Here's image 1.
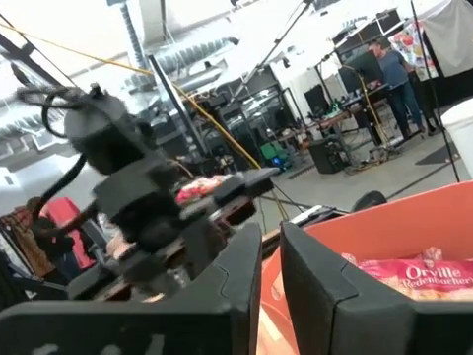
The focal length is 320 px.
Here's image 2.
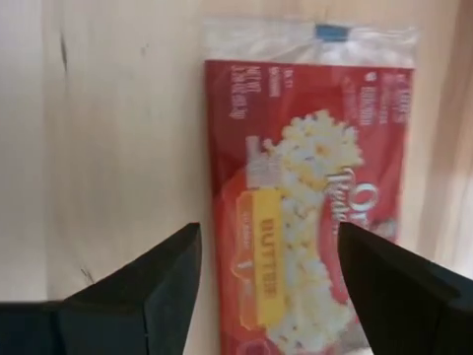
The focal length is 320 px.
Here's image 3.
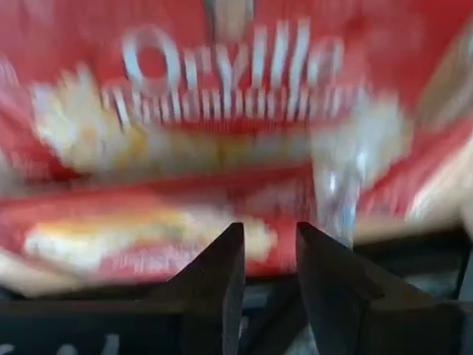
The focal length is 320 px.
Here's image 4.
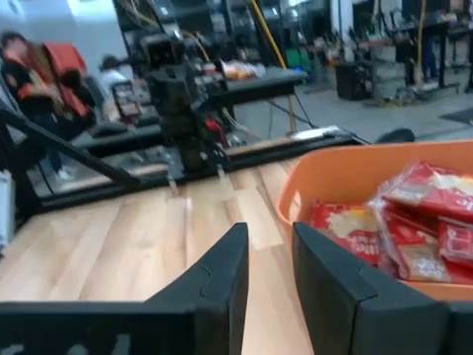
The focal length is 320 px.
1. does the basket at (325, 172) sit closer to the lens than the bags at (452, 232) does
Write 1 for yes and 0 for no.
0
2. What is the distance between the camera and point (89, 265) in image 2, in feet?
0.4ft.
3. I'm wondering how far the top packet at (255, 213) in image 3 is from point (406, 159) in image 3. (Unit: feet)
0.2ft.
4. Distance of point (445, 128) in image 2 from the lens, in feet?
0.6ft.
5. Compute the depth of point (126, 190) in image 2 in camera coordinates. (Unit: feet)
0.4ft.
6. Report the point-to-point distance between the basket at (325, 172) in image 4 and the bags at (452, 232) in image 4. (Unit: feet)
0.6ft.
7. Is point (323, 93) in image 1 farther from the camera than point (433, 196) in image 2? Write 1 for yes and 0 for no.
1
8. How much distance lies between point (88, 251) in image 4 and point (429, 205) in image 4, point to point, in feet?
1.5ft.
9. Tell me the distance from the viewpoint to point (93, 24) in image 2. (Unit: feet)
0.3ft.
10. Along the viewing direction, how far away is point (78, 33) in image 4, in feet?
13.3ft.
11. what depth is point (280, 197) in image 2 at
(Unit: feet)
0.4ft.
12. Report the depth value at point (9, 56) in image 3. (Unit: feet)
0.3ft.
